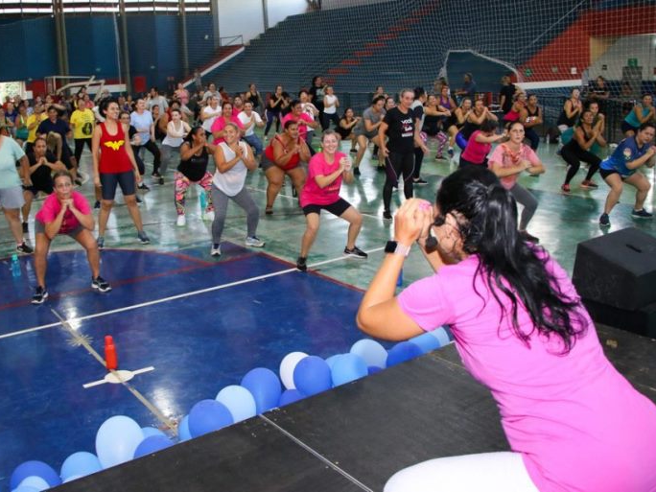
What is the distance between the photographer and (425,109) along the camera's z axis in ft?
51.8

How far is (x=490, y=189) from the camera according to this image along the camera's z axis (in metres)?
2.22

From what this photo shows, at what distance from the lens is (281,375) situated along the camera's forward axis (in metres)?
5.13

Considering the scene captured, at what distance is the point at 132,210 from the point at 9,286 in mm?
1857

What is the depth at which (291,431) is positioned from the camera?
3524mm

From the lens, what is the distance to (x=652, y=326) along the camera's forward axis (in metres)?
4.93

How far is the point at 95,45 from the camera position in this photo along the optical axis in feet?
109

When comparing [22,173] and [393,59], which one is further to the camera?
[393,59]

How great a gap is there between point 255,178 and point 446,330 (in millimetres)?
9088

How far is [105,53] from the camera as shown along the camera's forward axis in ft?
110

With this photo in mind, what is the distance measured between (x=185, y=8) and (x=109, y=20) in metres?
3.50

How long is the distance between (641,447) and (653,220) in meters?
8.94

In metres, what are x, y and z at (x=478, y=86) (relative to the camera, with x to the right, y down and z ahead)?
(4.93, -5.23, 24.35)

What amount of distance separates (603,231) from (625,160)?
3.51ft

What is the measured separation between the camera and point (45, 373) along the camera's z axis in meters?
5.78

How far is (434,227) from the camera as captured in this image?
7.63ft

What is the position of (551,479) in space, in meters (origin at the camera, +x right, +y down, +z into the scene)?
(0.61, 0.64, 2.03)

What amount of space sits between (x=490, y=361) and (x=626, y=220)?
8.88m

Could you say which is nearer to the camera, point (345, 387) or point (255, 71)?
point (345, 387)

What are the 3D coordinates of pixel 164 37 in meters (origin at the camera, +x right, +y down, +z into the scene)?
(-7.55, -9.61, 33.91)

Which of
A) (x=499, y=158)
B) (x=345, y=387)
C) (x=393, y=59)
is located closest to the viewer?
(x=345, y=387)

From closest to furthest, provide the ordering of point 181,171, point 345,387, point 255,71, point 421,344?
point 345,387 < point 421,344 < point 181,171 < point 255,71

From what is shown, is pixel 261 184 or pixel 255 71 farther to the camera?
pixel 255 71
